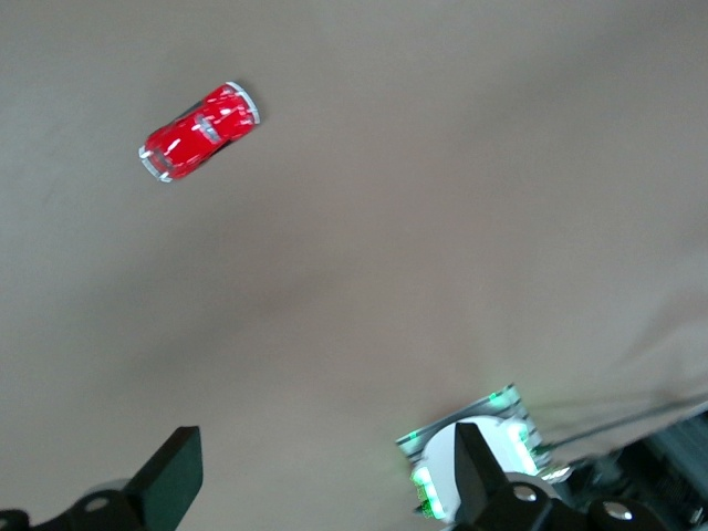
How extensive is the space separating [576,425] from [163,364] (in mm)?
645

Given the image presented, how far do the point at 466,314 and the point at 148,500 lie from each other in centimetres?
48.4

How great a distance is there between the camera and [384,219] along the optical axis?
18.75 inches

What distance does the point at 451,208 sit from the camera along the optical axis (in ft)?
1.580

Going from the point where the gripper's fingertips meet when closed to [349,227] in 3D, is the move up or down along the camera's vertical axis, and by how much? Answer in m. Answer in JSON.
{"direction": "up", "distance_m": 0.110}

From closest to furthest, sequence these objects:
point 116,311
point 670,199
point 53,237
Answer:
point 53,237
point 116,311
point 670,199

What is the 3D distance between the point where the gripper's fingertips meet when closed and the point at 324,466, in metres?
0.549

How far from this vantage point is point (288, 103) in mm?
407

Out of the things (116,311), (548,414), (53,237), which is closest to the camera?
(53,237)

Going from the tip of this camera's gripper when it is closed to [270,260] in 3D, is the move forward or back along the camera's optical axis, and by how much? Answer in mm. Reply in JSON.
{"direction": "forward", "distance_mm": 316}

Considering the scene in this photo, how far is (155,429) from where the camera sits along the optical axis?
22.44 inches

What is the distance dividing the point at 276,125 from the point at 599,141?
13.76 inches

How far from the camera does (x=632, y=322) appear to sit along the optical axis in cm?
61.1

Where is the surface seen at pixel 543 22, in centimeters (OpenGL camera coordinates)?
(17.7, 23.6, -40.4)

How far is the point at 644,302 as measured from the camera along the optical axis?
0.596m

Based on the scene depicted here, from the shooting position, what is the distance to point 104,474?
594 mm

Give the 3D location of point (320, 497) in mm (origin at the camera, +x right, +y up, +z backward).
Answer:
(-60, -367, -690)

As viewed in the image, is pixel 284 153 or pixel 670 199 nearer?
pixel 284 153

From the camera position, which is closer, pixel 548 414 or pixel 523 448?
pixel 523 448

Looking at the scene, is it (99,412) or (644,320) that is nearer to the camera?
(99,412)

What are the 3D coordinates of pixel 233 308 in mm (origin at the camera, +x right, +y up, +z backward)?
(-144, -44, -501)

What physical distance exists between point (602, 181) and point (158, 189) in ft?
1.600

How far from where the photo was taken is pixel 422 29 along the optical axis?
0.392 metres

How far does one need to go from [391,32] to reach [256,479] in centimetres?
62.1

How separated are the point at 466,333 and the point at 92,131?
0.480 meters

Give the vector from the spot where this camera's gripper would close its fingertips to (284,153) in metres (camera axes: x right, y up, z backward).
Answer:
(-0.062, 0.179, -0.264)

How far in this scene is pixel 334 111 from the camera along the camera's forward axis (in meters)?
0.415
